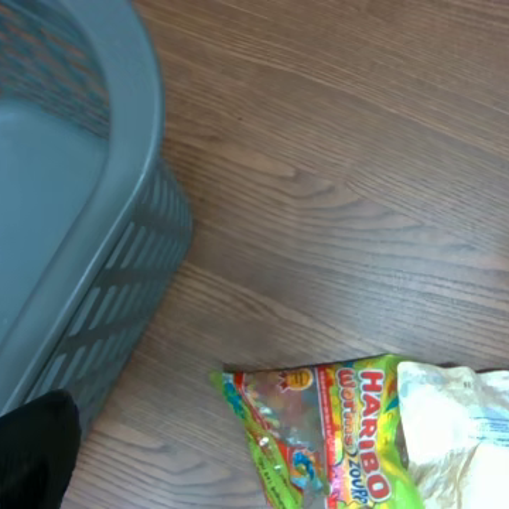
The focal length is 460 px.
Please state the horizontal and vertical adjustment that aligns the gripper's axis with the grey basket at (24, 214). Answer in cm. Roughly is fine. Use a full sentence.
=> The in-plane displacement from the gripper axis to the grey basket at (24, 214) amounts to 28 cm left and 8 cm down.
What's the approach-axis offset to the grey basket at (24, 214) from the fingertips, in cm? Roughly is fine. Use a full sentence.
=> The approach-axis offset between the TCP and the grey basket is 34 cm.
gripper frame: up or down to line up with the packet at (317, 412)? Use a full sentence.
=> In the gripper's own frame, the vertical direction toward the packet at (317, 412) is down.
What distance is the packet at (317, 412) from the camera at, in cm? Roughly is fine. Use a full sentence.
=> The estimated depth of the packet at (317, 412) from the camera is 39 cm.
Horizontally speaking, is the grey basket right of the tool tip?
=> No
